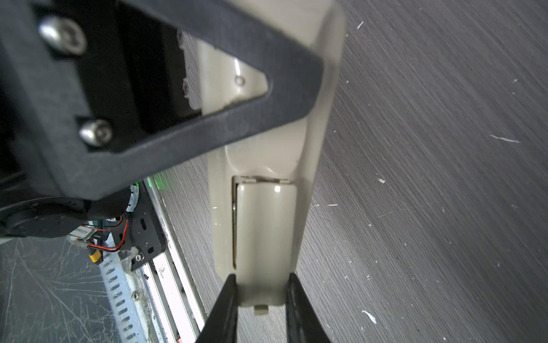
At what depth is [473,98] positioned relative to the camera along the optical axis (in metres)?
0.198

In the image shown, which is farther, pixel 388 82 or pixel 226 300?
pixel 388 82

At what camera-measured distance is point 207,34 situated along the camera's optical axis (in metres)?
0.047

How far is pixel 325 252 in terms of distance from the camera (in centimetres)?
21.9

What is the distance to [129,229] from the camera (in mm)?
271

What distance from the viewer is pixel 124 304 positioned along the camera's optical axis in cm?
27.1

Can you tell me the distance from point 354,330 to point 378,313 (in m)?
0.031

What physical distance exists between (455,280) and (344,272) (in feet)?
0.336

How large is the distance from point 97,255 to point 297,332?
30.4 centimetres

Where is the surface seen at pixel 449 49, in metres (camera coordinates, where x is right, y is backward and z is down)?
(0.203, -0.208, -0.125)

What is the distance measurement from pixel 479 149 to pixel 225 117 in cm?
26.9

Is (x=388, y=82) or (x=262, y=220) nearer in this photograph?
(x=262, y=220)

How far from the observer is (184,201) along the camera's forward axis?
0.884 feet

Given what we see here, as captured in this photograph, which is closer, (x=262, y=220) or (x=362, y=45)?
(x=262, y=220)

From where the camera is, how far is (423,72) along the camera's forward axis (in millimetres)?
211

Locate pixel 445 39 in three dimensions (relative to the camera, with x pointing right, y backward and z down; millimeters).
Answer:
(201, -209, -137)

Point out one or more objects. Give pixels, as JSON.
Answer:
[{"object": "small white label", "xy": [82, 232]}]

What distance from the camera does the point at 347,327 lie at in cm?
20.7
